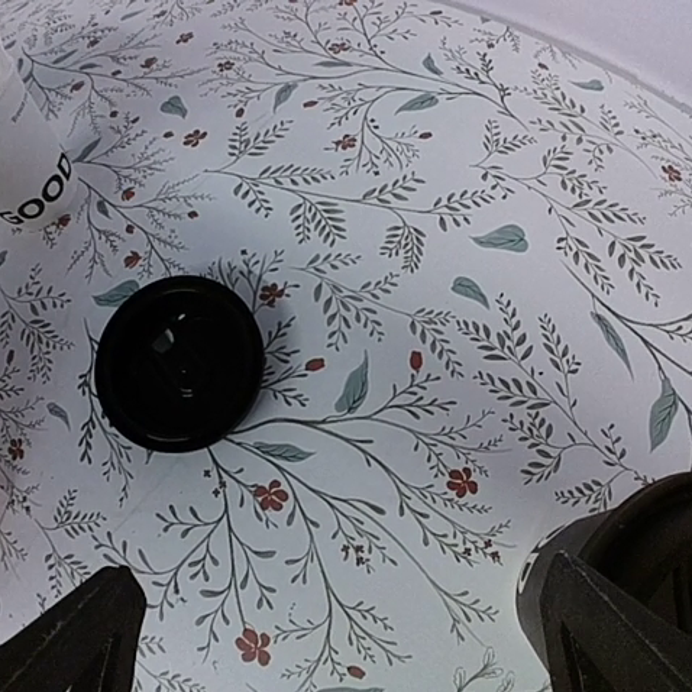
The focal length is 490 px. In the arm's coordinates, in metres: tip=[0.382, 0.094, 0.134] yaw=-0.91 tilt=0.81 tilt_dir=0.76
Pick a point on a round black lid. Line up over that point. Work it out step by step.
Round black lid: pixel (180, 361)
Going straight down, the gripper lands at: (367, 557)
Gap right in the image ≈ -0.092 m
Gap up in the image ≈ 0.098 m
Image right, in the arm's axes = (cos(yaw), sin(yaw)) = (cos(-0.91), sin(-0.91)) = (0.614, -0.790)
Image up, in the arm's axes = (-sin(yaw), cos(yaw)) = (0.790, 0.614)
Move = gap right · image right + gap up · image up = -0.092 · (0.614, -0.790) + 0.098 · (0.790, 0.614) = (0.021, 0.133) m
New position = tip + move = (0.382, 0.094) + (0.021, 0.133) = (0.403, 0.227) m
Length of the move = √(0.021² + 0.133²) = 0.135 m
Lined up before moving (within 0.02 m)? 0.135 ≥ 0.02, so no
